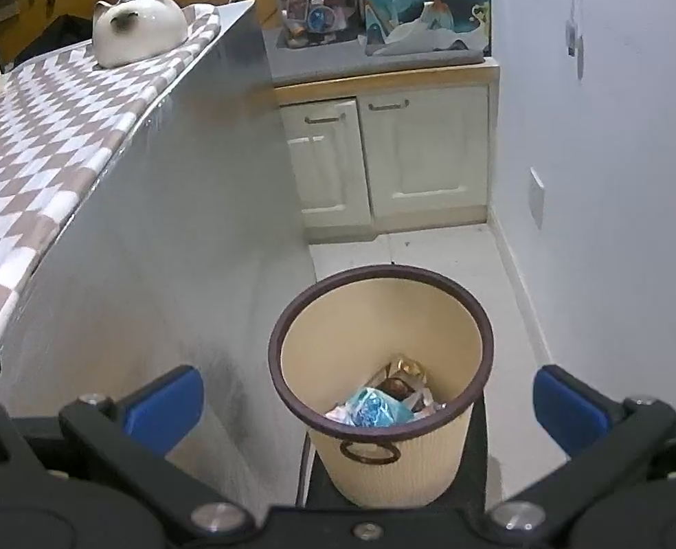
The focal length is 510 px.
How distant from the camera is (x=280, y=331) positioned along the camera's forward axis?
588 mm

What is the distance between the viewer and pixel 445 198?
1.454 meters

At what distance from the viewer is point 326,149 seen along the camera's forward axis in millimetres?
1339

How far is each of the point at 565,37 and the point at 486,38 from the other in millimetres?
514

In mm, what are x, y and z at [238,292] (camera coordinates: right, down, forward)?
(-153, 28, 782)

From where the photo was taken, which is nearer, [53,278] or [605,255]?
[53,278]

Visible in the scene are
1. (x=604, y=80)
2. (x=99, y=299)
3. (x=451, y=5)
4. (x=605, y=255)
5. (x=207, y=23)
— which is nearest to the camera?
(x=99, y=299)

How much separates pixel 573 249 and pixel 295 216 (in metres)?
0.673

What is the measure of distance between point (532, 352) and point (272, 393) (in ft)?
2.025

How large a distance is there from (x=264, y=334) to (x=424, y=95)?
750 mm

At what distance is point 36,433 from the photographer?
80 mm

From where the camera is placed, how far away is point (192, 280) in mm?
611

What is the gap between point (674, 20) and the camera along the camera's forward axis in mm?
398

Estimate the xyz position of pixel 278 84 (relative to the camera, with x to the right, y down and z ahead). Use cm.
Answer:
(-15.5, -47.9, 122.7)

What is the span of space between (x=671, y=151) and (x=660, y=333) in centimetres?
22.6

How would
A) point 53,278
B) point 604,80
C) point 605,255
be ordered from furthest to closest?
point 605,255 → point 604,80 → point 53,278

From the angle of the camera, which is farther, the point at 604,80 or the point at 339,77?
the point at 339,77

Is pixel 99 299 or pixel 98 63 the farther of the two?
pixel 98 63

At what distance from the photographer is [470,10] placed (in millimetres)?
1127

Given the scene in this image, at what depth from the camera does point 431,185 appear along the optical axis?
142.7 cm

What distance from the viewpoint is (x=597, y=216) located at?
716mm

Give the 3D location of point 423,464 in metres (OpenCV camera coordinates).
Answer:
(0.093, 0.216, 0.544)

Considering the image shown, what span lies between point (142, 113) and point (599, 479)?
567 millimetres
